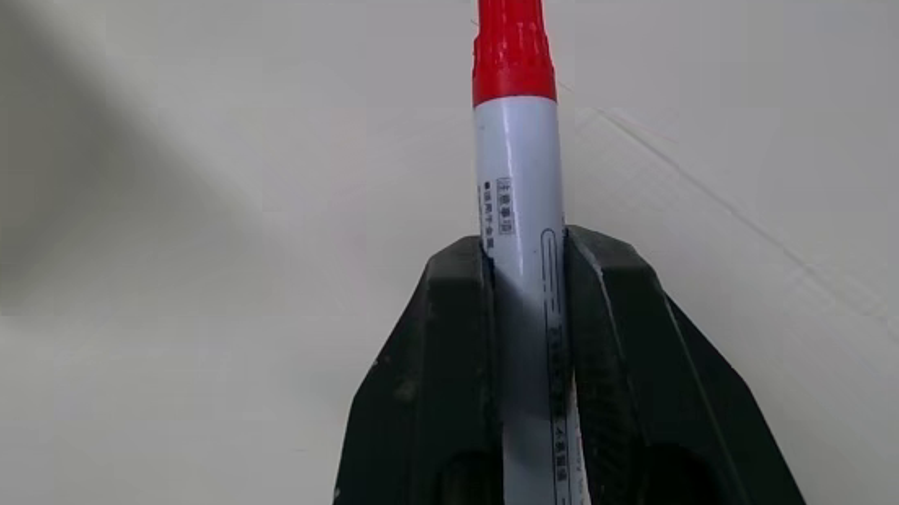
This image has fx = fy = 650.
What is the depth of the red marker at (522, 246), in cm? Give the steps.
True size ≈ 1.1 cm
Edge pixels: (484, 249), (562, 244)
Apparent size = sqrt((562 - 484)^2 + (249 - 244)^2) = 78 px
Distance from the camera = focal length * true size / apparent size = 650 * 1.1 / 78 = 9.2 cm
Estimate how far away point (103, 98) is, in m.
0.184
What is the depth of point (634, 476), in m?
0.061
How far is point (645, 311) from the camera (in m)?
0.071
